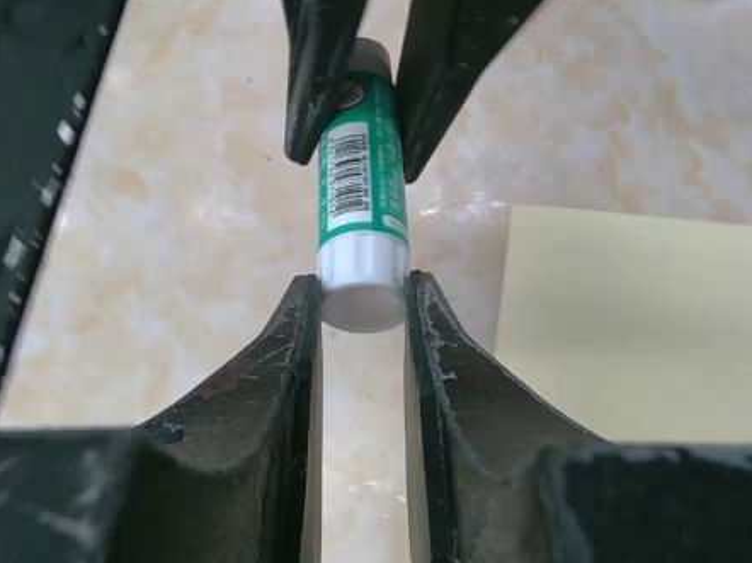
**Question:** how far sideways is the glue stick from the tool tip
Report lengths in millimetres. Use signs: + is left.
**Answer:** 2

**Question:** How far must you still advance to be level with the glue stick? Report lengths in millimetres.
**Answer:** 24

